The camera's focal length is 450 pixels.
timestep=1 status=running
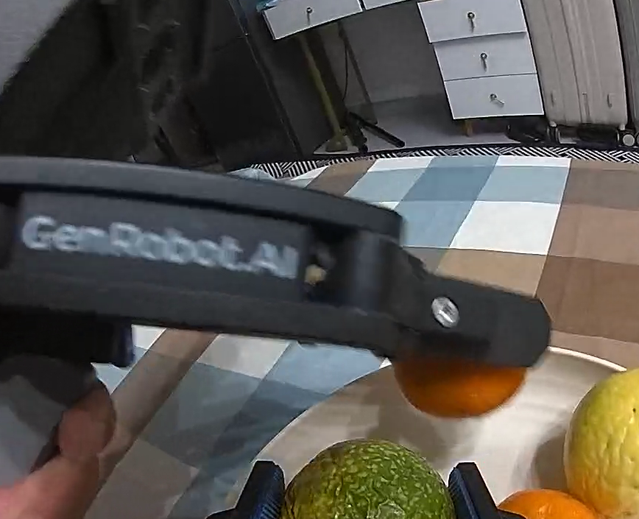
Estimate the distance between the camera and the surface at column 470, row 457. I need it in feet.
About 0.5 feet
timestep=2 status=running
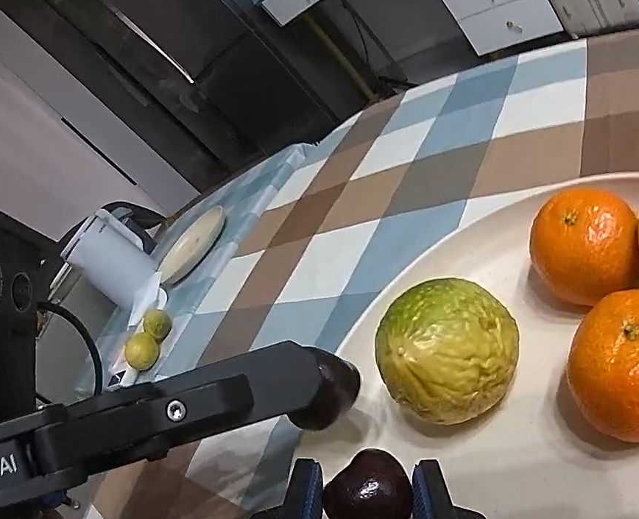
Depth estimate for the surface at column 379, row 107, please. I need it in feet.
About 1.6 feet
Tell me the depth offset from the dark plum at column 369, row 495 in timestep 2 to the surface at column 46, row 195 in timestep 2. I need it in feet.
About 9.3 feet
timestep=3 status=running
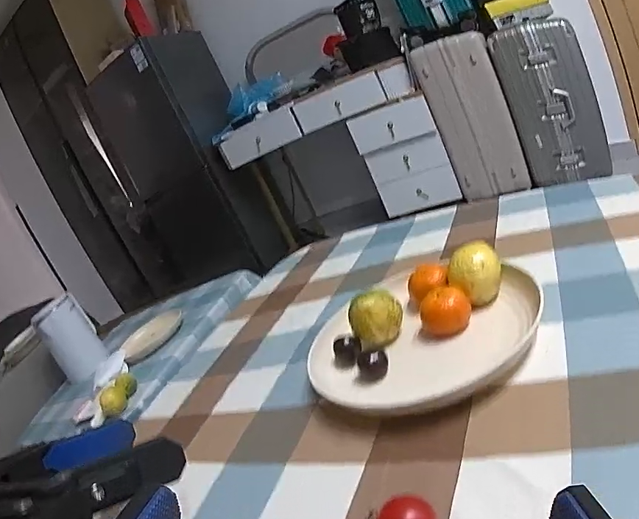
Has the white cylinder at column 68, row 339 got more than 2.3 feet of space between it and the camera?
Yep
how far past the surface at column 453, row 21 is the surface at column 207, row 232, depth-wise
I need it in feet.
About 2.5 feet
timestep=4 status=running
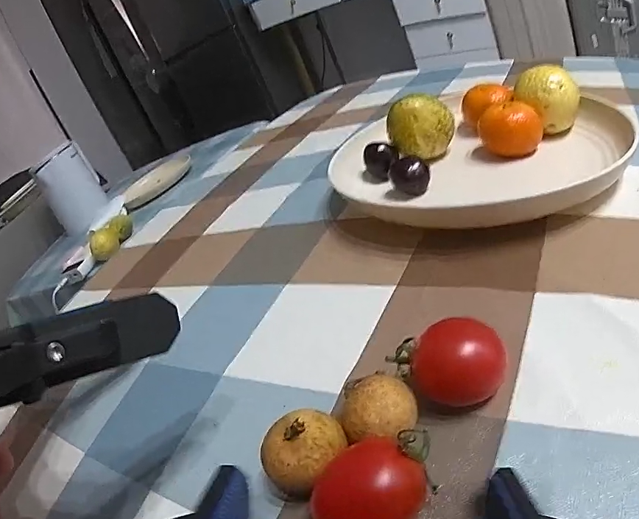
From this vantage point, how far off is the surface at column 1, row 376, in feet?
About 0.3 feet
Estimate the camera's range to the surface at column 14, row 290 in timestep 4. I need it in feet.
About 3.2 feet
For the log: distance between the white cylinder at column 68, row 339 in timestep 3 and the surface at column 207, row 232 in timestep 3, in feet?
About 4.3 feet
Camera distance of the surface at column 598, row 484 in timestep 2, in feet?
About 0.3 feet
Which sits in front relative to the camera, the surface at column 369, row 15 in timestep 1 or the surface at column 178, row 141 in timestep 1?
The surface at column 369, row 15 in timestep 1
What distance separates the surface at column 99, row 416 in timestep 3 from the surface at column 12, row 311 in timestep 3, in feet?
About 9.5 feet
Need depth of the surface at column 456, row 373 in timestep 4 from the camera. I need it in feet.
About 0.4 feet
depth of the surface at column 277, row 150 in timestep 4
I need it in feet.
About 1.6 feet
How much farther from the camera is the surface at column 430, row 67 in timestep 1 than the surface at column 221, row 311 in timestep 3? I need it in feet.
2.9 feet
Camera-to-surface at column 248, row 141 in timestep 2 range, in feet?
About 7.9 feet
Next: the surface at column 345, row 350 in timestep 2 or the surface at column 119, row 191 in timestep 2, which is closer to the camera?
The surface at column 345, row 350 in timestep 2
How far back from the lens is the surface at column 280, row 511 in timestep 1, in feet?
About 0.3 feet
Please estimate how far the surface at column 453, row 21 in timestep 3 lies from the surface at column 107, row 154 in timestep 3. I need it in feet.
About 6.4 feet
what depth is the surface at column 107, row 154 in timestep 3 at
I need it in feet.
About 8.0 feet
